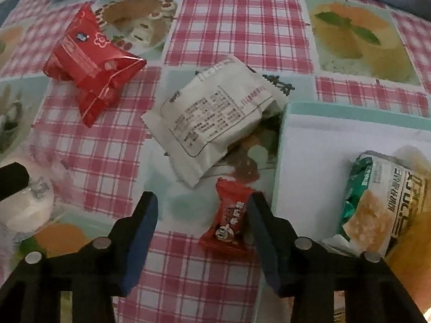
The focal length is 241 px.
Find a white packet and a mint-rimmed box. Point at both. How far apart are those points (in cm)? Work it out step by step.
White packet: pixel (216, 121), depth ≈ 14.8 cm
Mint-rimmed box: pixel (392, 124), depth ≈ 12.9 cm
Offset across the image ≈ 12.4 cm
Depth offset = 14.8 - 12.9 = 1.9 cm
Total distance = sqrt(offset across the image^2 + depth offset^2) = sqrt(12.4^2 + 1.9^2) = 12.5 cm
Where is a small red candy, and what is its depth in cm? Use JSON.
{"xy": [228, 219], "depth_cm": 12.7}
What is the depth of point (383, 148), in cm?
13.7
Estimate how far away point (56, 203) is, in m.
0.158
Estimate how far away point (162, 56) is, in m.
0.197
